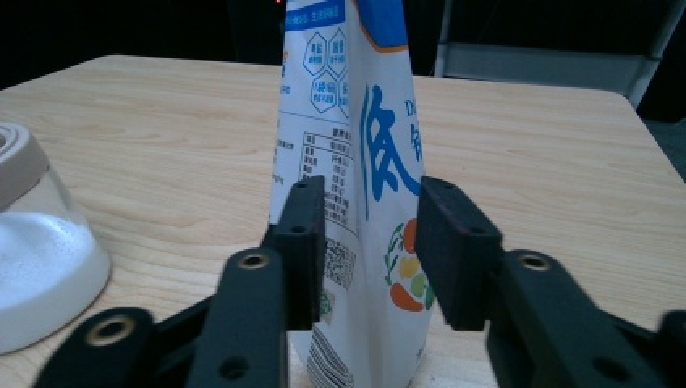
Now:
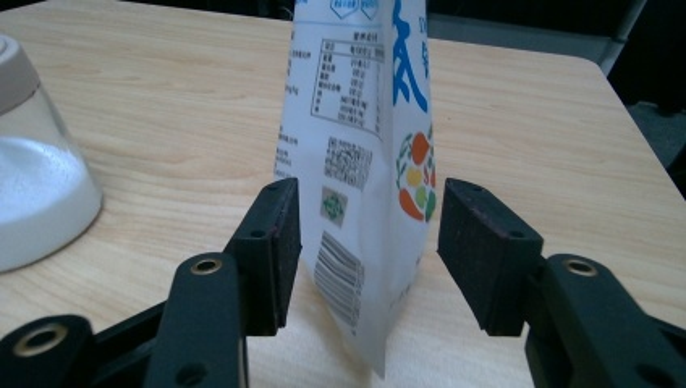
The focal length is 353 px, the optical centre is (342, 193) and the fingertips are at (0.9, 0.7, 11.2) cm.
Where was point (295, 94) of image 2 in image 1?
[280, 183]
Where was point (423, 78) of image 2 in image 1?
[413, 161]
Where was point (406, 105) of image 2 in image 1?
[394, 195]
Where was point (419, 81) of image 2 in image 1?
[409, 166]
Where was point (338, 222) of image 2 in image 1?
[327, 319]
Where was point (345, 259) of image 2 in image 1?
[333, 361]
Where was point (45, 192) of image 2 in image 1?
[51, 272]
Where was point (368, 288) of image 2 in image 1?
out of view
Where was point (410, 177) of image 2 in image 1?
[403, 268]
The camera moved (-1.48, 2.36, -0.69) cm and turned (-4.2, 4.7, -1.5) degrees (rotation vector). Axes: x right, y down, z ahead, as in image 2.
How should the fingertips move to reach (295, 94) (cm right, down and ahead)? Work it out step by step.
In image 1: (280, 183)
Lens distortion: small
Corrected for the turn = (280, 183) rotated by (4.2, -4.7, 1.5) degrees = (250, 155)
Disparity in y = 155 - 94 = 61 px
Pixels from centre = 155 - 193 = -38 px
Depth = (focal length * move down - pixels from centre * move ahead) / disparity = (353 * 2.36 - (-38) * (-0.69)) / 61 = (833.08 - 26.22) / 61 = 806.86 / 61 = 13.2 cm
Right of the camera = (x - centre x) * depth / focal length = (295 - 342) * 13.2 / 353 = -1.8 cm
Down from the camera = (y - centre y) * depth / focal length = (94 - 193) * 13.2 / 353 = -3.7 cm
From the fingertips = (right, down, depth) - fingertips = (-1.8, -3.7, 13.2) - (0.9, 0.7, 11.2) = (-2.7, -4.4, 2.0) cm
Between the fingers? no
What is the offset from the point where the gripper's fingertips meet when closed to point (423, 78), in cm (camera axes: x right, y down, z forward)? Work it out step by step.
In image 1: (413, 161)
Lens distortion: small
Corrected for the turn = (413, 161) rotated by (4.2, -4.7, 1.5) degrees = (385, 137)
Disparity in y = 137 - 78 = 59 px
Pixels from centre = 137 - 193 = -56 px
Depth = (focal length * move down - pixels from centre * move ahead) / disparity = (353 * 2.36 - (-56) * (-0.69)) / 59 = (833.08 - 38.64) / 59 = 794.44 / 59 = 13.5 cm
Right of the camera = (x - centre x) * depth / focal length = (423 - 342) * 13.5 / 353 = 3.1 cm
Down from the camera = (y - centre y) * depth / focal length = (78 - 193) * 13.5 / 353 = -4.4 cm
From the fingertips = (right, down, depth) - fingertips = (3.1, -4.4, 13.5) - (0.9, 0.7, 11.2) = (2.2, -5.1, 2.3) cm
Between the fingers? no
